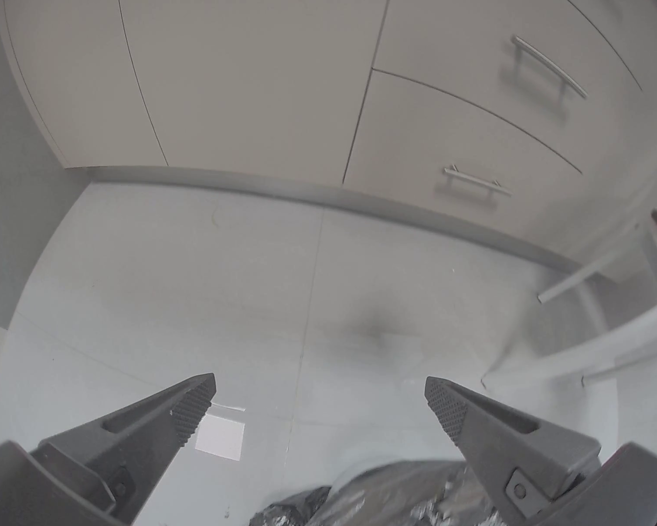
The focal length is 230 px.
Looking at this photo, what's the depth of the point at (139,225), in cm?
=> 44.0
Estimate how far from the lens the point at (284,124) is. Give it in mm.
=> 327
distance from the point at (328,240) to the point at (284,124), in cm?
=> 25.8
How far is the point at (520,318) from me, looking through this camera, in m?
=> 0.492
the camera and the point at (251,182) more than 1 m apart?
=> No
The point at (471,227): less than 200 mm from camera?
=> No
